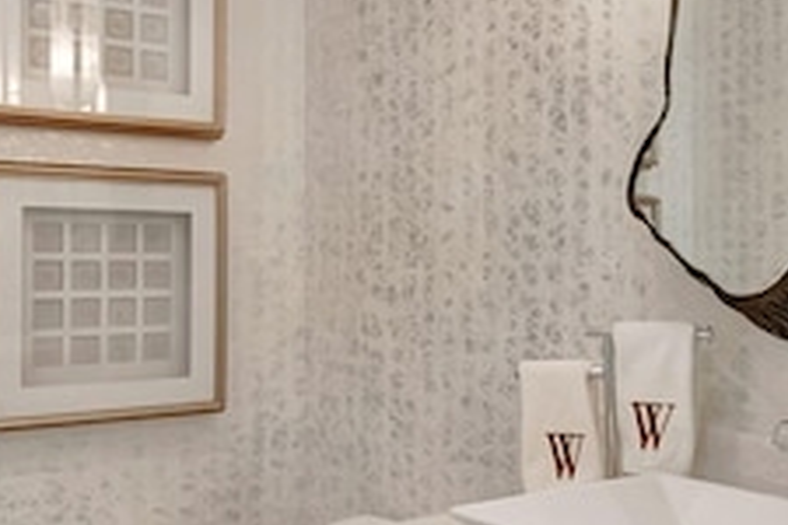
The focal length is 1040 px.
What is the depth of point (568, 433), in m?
1.579
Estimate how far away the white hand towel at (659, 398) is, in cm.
146.1
